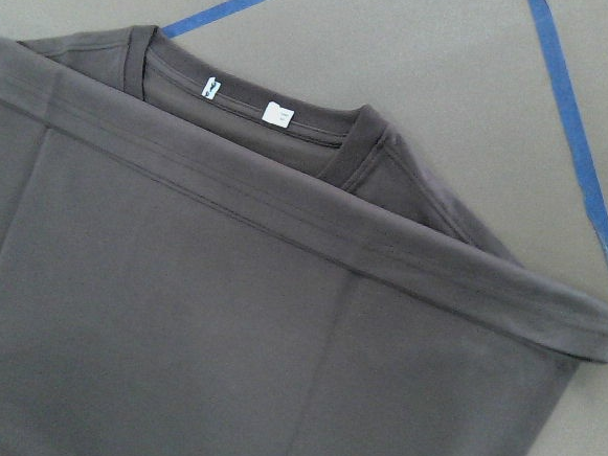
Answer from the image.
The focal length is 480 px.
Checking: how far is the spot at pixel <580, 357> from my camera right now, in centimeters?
26.4 centimeters.
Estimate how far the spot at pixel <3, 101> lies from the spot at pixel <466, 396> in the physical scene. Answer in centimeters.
39.8 centimeters.
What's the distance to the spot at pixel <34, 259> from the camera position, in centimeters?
35.2 centimeters.
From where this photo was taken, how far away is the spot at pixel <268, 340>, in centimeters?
31.7 centimeters.
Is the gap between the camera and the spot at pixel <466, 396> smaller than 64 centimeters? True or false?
True.
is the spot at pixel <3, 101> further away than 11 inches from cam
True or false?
True.
